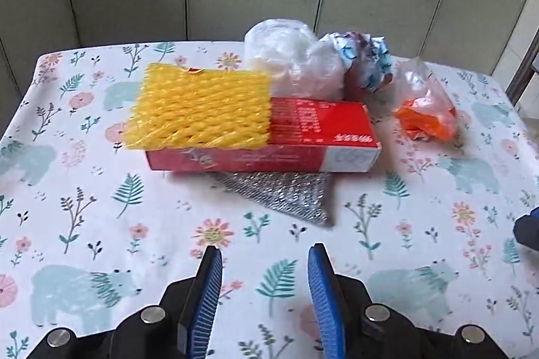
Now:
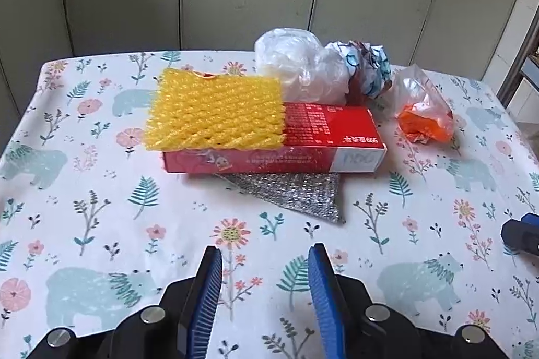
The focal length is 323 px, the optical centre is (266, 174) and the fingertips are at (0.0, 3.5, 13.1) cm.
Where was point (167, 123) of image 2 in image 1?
[147, 121]
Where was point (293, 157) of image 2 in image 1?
[281, 156]
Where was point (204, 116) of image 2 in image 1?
[186, 114]
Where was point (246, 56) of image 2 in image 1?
[241, 47]
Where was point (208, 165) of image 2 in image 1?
[192, 163]
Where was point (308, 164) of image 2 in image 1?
[297, 162]
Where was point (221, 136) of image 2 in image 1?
[203, 135]
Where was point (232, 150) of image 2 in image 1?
[214, 148]
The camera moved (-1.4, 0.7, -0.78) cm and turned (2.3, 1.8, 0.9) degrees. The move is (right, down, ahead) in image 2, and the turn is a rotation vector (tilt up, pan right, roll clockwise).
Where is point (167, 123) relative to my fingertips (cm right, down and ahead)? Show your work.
In image 1: (147, 121)
Lens distortion: small
Corrected for the turn = (147, 121) rotated by (-2.3, -1.8, -0.9) degrees = (135, 136)
Shift in x = 135 - 167 = -32 px
Pixels from centre = 135 - 266 = -131 px
Depth = (focal length * move right - pixels from centre * move ahead) / shift = (323 * (-1.4) - (-131) * (-0.78)) / (-32) = (-452.2 - 102.18) / (-32) = -554.38 / (-32) = 17.3 cm
Right of the camera ≈ -5.5 cm
Down from the camera ≈ -2.9 cm
Offset = (right, down, depth) - fingertips = (-5.5, -2.9, 17.3) - (0.0, 3.5, 13.1) = (-5.5, -6.4, 4.2) cm
Would closing now pinch that exact spot? no
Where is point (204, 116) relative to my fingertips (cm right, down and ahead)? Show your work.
In image 1: (186, 114)
Lens distortion: small
Corrected for the turn = (186, 114) rotated by (-2.3, -1.8, -0.9) degrees = (175, 128)
Shift in x = 175 - 204 = -29 px
Pixels from centre = 175 - 266 = -91 px
Depth = (focal length * move right - pixels from centre * move ahead) / shift = (323 * (-1.4) - (-91) * (-0.78)) / (-29) = (-452.2 - 70.98) / (-29) = -523.18 / (-29) = 18.0 cm
Right of the camera = (x - centre x) * depth / focal length = (204 - 266) * 18.0 / 323 = -3.5 cm
Down from the camera = (y - centre y) * depth / focal length = (116 - 174) * 18.0 / 323 = -3.2 cm
Offset = (right, down, depth) - fingertips = (-3.5, -3.2, 18.0) - (0.0, 3.5, 13.1) = (-3.5, -6.7, 4.9) cm
Would closing now pinch that exact spot? no
